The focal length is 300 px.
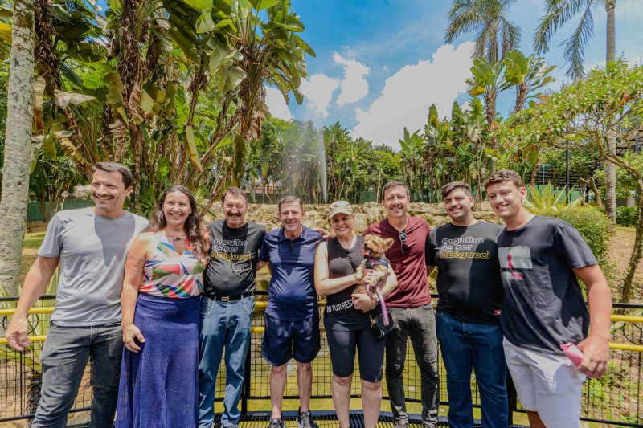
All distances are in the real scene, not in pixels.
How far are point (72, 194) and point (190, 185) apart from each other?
28.2 meters

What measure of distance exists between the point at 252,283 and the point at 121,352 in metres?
1.08

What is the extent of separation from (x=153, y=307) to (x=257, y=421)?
1.60 meters

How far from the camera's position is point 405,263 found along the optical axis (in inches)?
103

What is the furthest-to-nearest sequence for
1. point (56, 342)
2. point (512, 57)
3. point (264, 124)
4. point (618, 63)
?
point (264, 124) > point (512, 57) > point (618, 63) > point (56, 342)

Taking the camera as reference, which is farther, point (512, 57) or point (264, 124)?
point (264, 124)

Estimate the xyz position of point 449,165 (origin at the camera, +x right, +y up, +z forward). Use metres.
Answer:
(9.57, 3.66, 22.22)

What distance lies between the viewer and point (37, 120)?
450cm

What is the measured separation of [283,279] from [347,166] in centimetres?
2748

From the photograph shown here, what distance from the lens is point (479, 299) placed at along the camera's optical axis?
234cm

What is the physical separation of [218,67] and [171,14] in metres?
1.08

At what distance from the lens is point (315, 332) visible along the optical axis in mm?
2590

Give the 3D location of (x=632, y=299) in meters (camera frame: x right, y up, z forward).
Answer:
(7.18, -1.96, 6.86)

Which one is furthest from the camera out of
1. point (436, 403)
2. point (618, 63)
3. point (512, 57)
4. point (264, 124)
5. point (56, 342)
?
point (264, 124)

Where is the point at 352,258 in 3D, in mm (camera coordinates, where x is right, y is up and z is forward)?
(253, -361, 2432)

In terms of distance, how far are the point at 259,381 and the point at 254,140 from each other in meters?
4.17

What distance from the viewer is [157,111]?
15.1 feet

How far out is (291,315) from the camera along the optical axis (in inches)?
100

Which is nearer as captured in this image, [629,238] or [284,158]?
[629,238]

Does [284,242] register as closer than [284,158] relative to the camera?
Yes

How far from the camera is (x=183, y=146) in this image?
5.50 m

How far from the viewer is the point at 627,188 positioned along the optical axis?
1480cm

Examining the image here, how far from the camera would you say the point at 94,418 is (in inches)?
84.7
